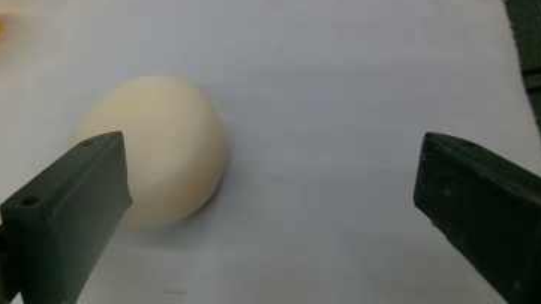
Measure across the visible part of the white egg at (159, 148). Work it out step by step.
True size ≈ 7.0 cm
Opposite edges: (120, 86), (197, 209)
Size in the image = sqrt((197 - 120)^2 + (209 - 86)^2) = 145 px
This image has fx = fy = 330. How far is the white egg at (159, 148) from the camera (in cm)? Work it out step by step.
Depth = focal length * true size / size in the image = 330 * 7.0 / 145 = 15.9 cm
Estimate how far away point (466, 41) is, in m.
0.182
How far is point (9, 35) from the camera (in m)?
0.254
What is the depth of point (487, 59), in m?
0.174
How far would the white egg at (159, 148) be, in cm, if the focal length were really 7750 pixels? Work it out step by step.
Depth = focal length * true size / size in the image = 7750 * 7.0 / 145 = 374.1 cm
